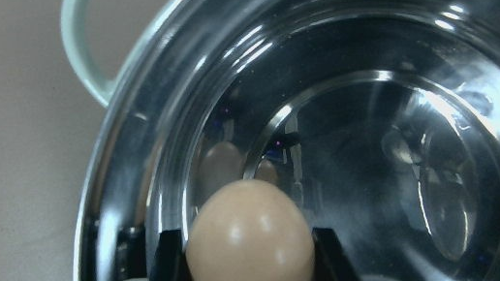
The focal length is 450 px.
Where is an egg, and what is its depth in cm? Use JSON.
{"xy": [250, 244], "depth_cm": 13.4}
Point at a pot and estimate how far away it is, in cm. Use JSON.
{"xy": [334, 63], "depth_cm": 22.3}
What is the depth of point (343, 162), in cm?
22.8
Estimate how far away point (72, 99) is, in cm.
26.6
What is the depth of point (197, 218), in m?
0.146
